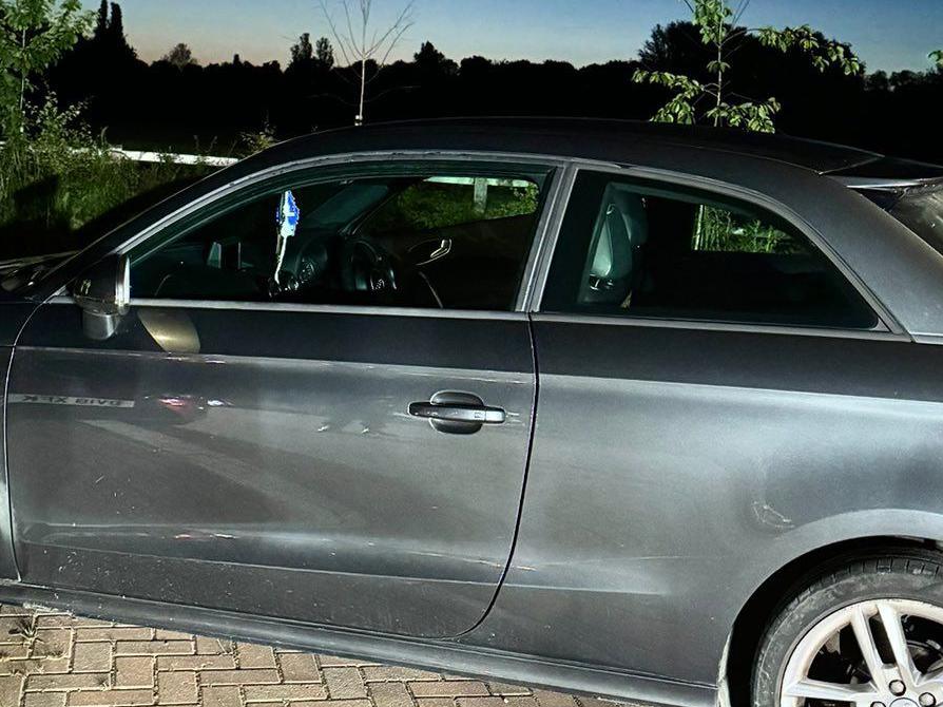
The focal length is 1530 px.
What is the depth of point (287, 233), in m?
4.711
